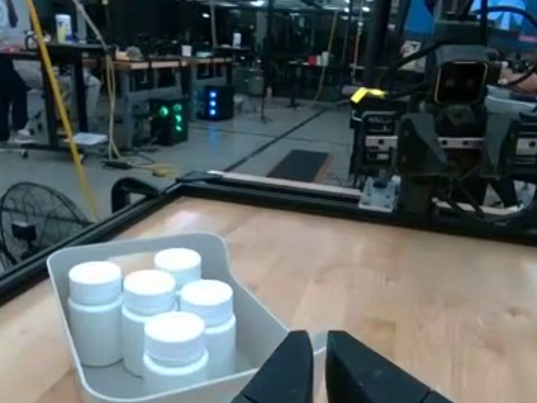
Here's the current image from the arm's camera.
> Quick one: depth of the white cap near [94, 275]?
Somewhere near 34.7 centimetres.
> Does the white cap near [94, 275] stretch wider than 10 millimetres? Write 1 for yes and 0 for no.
1
